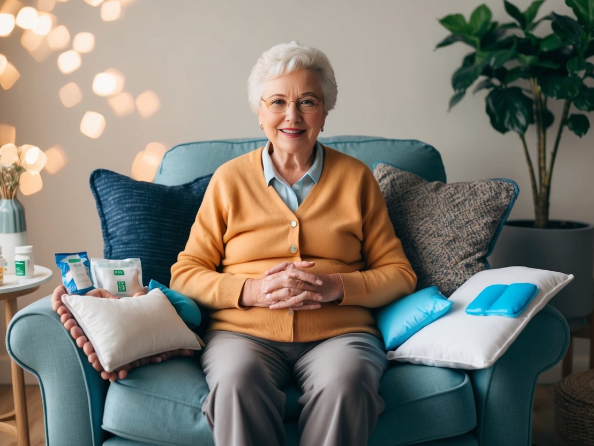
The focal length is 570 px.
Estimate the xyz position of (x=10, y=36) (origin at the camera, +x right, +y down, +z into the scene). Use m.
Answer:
(-1.21, -0.78, 2.42)

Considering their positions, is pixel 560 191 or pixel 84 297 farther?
pixel 560 191

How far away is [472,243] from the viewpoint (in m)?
1.73

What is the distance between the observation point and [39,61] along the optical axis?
244cm

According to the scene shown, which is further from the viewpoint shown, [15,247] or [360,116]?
[360,116]

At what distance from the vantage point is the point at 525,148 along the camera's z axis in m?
2.29

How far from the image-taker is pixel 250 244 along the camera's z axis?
1602 mm

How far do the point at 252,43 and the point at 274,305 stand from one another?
137 cm

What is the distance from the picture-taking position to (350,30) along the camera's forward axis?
2.43 meters

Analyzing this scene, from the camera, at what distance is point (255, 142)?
207 cm

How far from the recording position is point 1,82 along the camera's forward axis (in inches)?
96.1

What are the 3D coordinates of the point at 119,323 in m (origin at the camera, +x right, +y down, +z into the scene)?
(-0.41, 0.23, 1.32)

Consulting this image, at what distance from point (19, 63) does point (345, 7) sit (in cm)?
140

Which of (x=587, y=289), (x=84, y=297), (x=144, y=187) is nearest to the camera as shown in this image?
(x=84, y=297)

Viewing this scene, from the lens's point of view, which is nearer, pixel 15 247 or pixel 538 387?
pixel 15 247

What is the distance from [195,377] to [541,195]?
5.22 feet

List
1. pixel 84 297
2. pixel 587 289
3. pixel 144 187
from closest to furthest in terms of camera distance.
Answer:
pixel 84 297, pixel 144 187, pixel 587 289

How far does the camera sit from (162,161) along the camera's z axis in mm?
2099

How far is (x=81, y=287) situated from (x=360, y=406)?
2.65ft

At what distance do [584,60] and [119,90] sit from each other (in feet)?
6.07

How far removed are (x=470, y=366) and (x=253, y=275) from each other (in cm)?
62

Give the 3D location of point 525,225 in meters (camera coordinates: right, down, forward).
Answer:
(0.95, 0.01, 2.38)

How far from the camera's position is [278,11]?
95.1 inches
